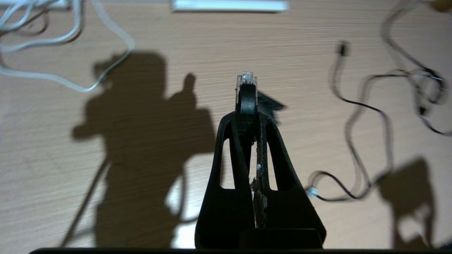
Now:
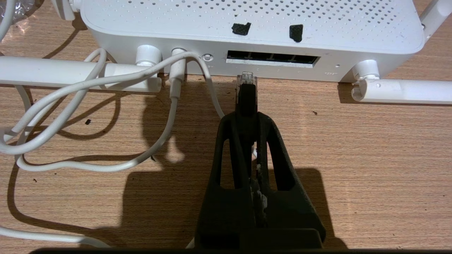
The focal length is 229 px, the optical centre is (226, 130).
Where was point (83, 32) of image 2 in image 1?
out of view
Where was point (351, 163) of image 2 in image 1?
[193, 53]
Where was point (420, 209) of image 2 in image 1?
[223, 73]
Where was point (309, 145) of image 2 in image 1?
[172, 46]
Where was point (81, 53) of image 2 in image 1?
out of view
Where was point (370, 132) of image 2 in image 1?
[204, 40]
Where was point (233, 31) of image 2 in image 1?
out of view
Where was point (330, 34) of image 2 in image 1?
out of view
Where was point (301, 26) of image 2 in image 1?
out of view
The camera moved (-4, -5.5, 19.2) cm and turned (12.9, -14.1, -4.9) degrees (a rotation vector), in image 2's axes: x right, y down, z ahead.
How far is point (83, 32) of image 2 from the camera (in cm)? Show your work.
In image 1: out of view, so can't triangulate
Depth by eye ≈ 15.9 cm
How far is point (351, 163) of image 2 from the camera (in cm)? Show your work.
In image 1: (193, 53)
Lens distortion: small
With the camera's turn undone = (193, 53) rotated by (-12.9, 14.1, 4.9) degrees = (254, 107)
Parallax in x = 254 − 351 = -97 px
Pixels from centre = 254 − 226 = 28 px
Depth = (focal length × move right − pixels from centre × move ahead) ÷ parallax = (229 × (-4) − 28 × 19.2) ÷ (-97) = (-916 − 537.6) ÷ (-97) = -1453.6 ÷ (-97) = 15.0 cm
